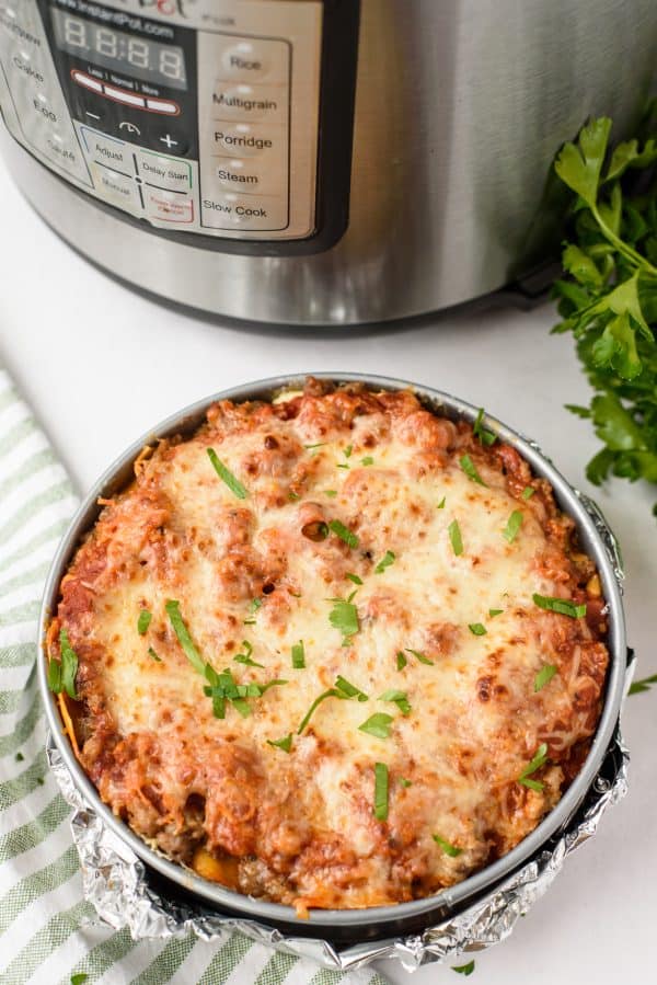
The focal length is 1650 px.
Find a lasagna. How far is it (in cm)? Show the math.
Pixel: (332, 646)
Edge pixels: (52, 651), (603, 646)
Apparent span = sqrt((603 - 52)**2 + (651 - 646)**2) = 551 px
Actual span ~ 17.5 cm
Distance = focal length * actual span / apparent span = 1650 * 17.5 / 551 = 52.4 cm
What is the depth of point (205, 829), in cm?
50.0
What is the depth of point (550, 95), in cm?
56.5
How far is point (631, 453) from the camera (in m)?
0.621
